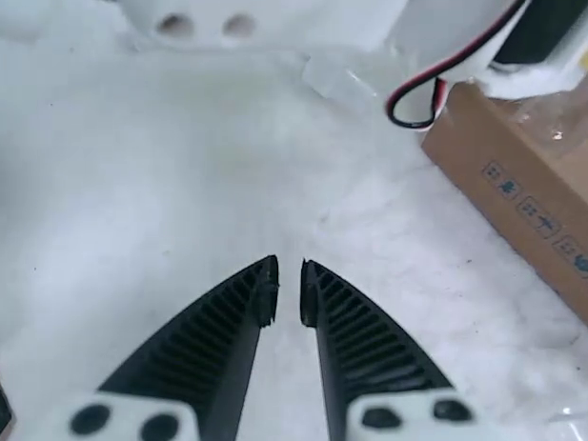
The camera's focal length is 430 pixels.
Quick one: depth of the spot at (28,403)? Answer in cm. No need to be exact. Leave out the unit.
17

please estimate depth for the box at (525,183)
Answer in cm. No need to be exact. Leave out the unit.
19

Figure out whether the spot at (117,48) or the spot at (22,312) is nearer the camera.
spot at (22,312)

